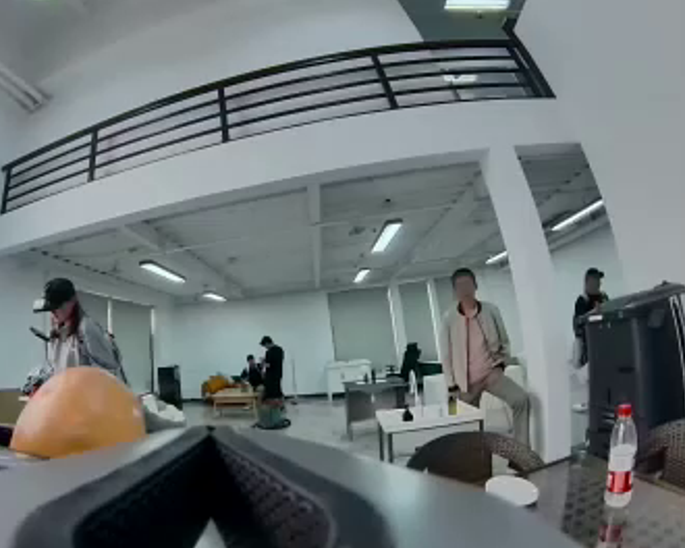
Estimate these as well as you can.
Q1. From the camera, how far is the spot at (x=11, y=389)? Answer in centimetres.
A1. Approximately 205 centimetres

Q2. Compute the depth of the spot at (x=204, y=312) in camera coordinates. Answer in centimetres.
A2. Approximately 581 centimetres

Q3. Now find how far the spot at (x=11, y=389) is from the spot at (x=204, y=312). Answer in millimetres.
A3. Approximately 3892 millimetres

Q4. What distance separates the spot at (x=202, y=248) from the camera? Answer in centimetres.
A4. Approximately 387 centimetres

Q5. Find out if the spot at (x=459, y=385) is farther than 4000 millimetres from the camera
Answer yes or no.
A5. No

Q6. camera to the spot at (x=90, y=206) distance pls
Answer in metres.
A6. Approximately 2.08 metres

